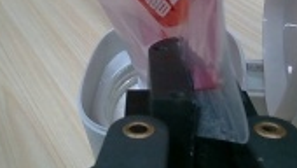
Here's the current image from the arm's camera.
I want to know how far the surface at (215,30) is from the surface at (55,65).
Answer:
10.7 inches
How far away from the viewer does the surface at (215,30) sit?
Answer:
3.3 inches
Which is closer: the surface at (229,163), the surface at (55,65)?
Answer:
the surface at (229,163)
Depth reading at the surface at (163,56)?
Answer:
4.1 inches
